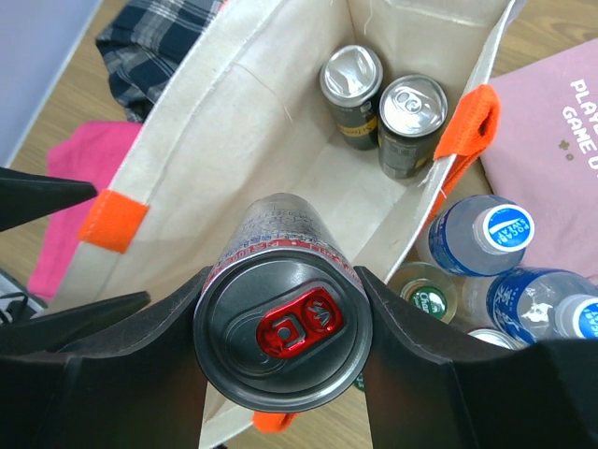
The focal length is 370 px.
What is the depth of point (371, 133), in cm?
39.6
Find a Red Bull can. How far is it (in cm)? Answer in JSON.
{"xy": [283, 317], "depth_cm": 10.2}
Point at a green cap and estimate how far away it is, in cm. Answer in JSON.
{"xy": [426, 298], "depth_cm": 26.6}
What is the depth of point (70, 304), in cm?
24.8
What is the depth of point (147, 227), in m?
0.265
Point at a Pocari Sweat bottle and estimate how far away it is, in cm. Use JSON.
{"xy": [480, 238], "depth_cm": 23.5}
